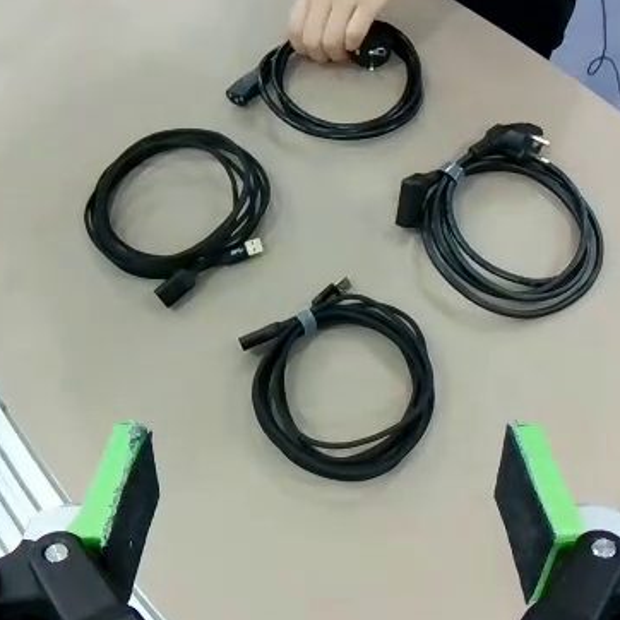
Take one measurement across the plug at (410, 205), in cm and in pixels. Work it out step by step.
True size: about 4.6 cm
Endpoints: (402, 226), (423, 173)
Size in pixels = sqrt((423 - 402)^2 + (226 - 173)^2) = 57 px
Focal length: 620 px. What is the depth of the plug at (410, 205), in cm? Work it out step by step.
Distance = focal length * true size / size in pixels = 620 * 4.6 / 57 = 50.0 cm
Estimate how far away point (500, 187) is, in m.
0.515
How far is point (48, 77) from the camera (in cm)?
61.1
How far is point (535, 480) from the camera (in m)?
0.109
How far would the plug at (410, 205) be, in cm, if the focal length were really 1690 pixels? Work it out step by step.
Distance = focal length * true size / size in pixels = 1690 * 4.6 / 57 = 136.4 cm
